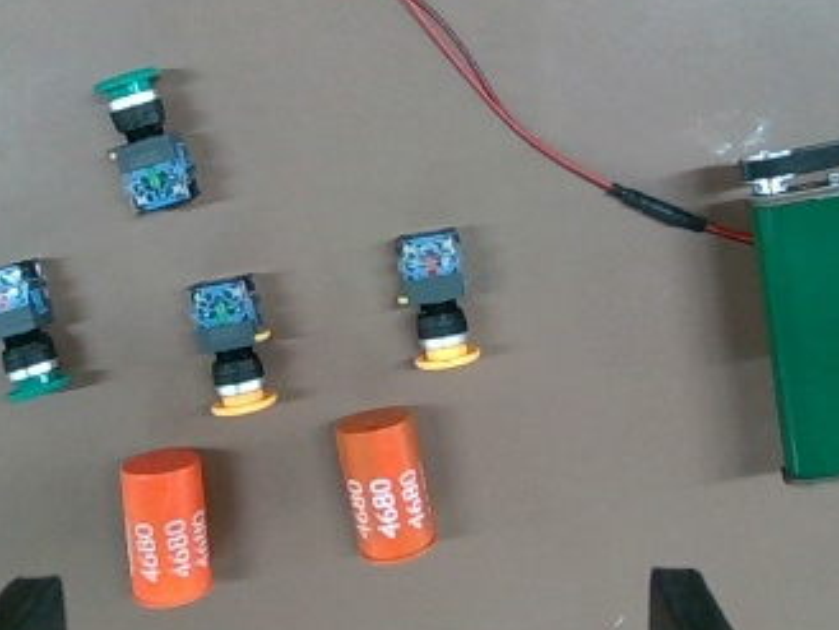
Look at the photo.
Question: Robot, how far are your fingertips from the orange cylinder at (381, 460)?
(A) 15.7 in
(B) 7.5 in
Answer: A

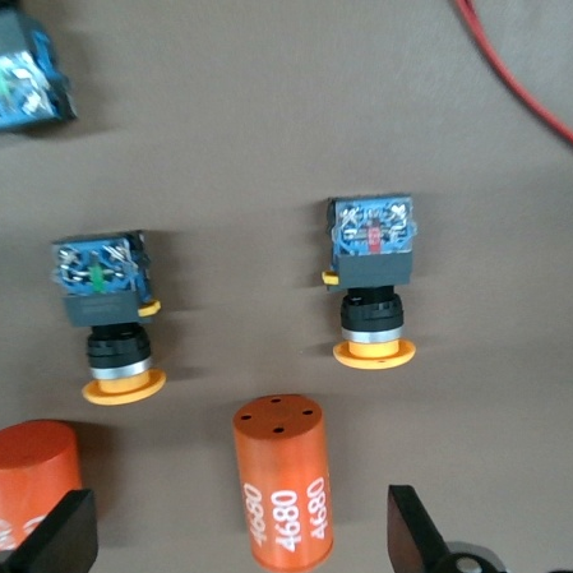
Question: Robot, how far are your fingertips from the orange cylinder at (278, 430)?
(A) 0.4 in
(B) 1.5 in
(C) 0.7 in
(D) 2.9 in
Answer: D

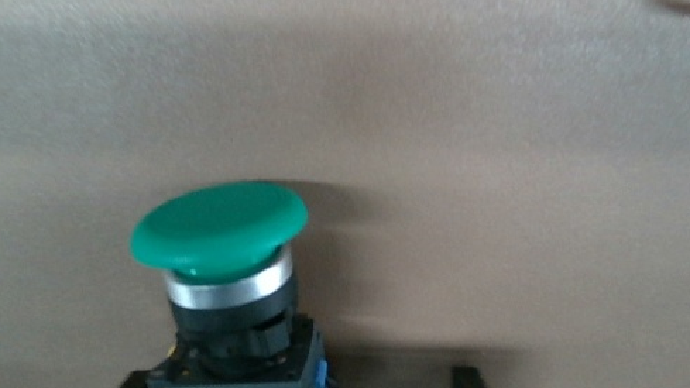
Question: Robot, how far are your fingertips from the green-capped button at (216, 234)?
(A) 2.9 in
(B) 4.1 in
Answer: A

